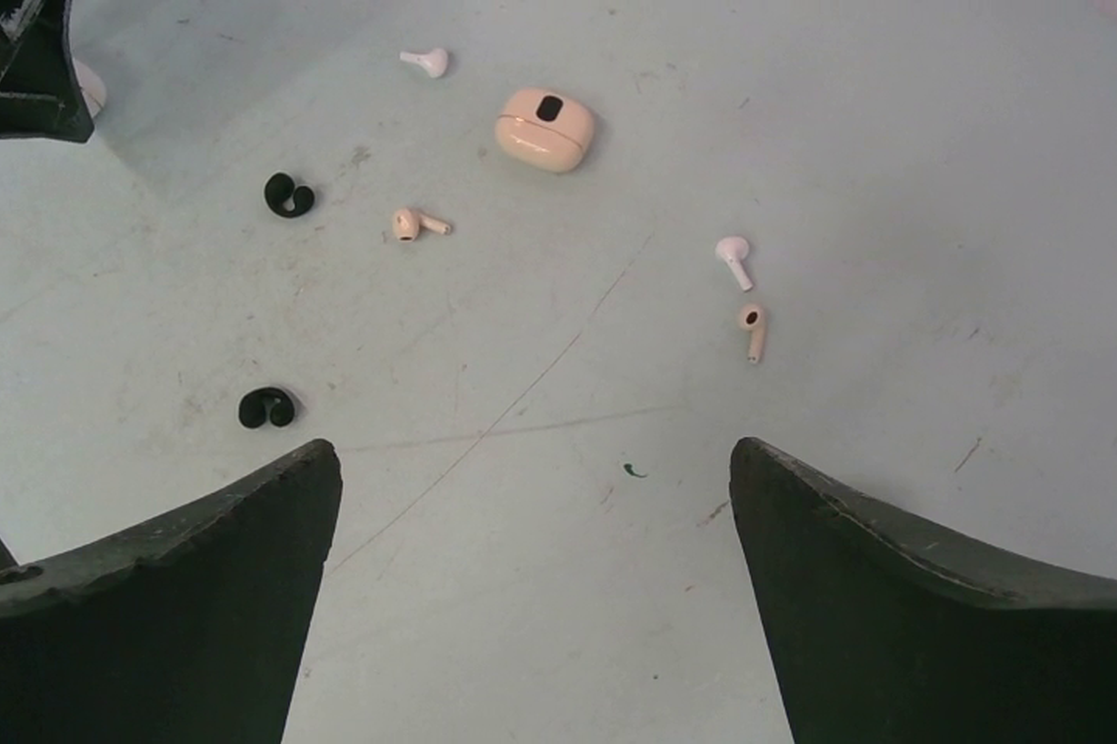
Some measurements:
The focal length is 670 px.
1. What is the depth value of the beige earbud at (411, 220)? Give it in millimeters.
368 millimeters.
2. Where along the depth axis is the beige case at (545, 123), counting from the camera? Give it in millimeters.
374 millimeters.
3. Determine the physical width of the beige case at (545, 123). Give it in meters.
0.053 meters.
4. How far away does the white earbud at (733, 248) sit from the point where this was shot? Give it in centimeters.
36.8 centimeters.
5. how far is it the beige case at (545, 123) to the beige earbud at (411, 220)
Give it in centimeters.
9.3 centimeters.
